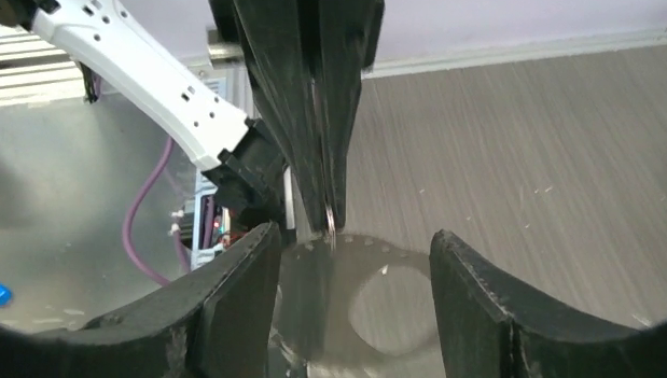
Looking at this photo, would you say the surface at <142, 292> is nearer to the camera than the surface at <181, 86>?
no
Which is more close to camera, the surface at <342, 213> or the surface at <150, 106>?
surface at <342, 213>
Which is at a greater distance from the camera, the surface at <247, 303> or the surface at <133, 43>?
surface at <133, 43>
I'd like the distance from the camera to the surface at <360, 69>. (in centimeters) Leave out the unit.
17.1
